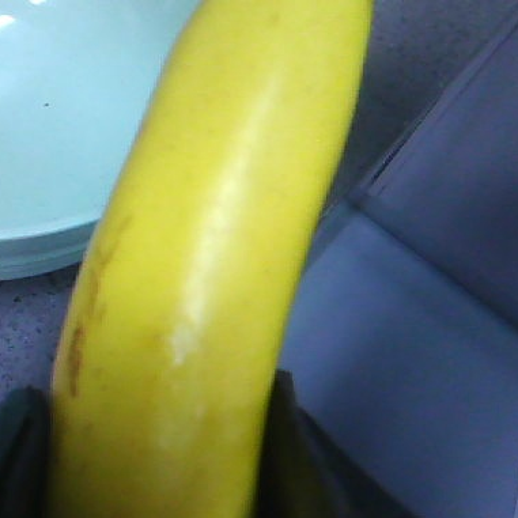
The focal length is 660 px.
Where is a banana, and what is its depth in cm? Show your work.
Pixel: (192, 313)
Opposite edges: (74, 293), (282, 342)
Size in the image = √((282 − 74)² + (342 − 293)²) = 214 px
Real size ≈ 3.6 cm
Depth = focal length × real size / size in the image = 660 × 3.6 / 214 = 11.1 cm
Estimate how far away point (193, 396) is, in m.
0.102
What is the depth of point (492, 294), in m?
0.312
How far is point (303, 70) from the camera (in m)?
0.112
